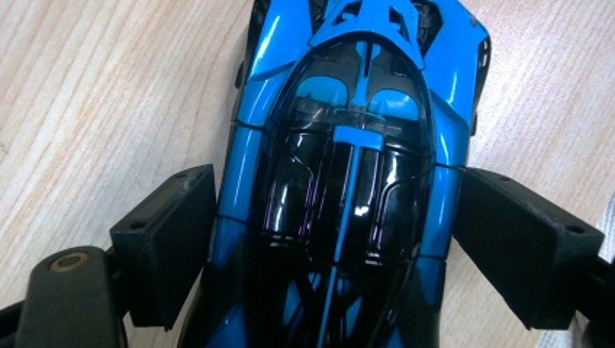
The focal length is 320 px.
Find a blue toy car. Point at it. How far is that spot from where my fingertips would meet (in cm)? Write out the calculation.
Where the fingertips would meet: at (334, 195), depth ~ 11.4 cm
Blue toy car: at (361, 76), depth ~ 8.3 cm
Forward = object depth - fingertip depth = 8.3 - 11.4 = -3.1 cm
Right of the fingertips ~ 0.5 cm
Down from the fingertips ~ -3.3 cm
Distance = sqrt(forward**2 + right**2 + down**2) = sqrt((-3.1)**2 + 0.5**2 + (-3.3)**2) = 4.6 cm
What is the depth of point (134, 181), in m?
0.106
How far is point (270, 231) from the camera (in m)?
0.069
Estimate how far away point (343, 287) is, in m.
0.066
